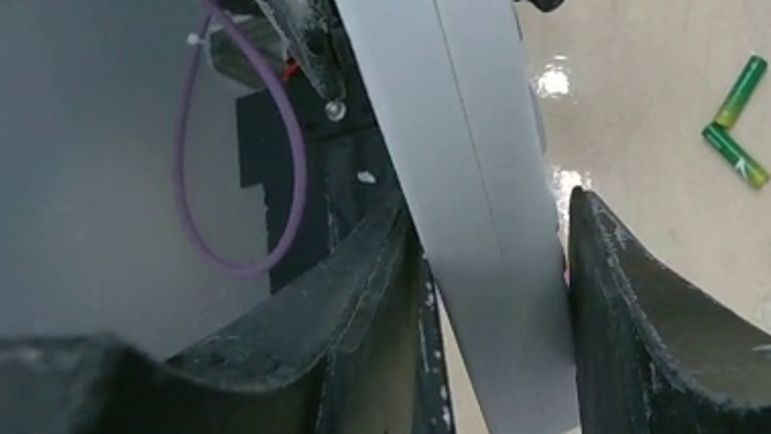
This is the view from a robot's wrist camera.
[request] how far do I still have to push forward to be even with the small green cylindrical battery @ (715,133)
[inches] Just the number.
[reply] 7.4
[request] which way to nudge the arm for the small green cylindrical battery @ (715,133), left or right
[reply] right
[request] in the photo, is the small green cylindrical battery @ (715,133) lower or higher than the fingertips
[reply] higher
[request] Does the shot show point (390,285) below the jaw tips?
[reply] yes
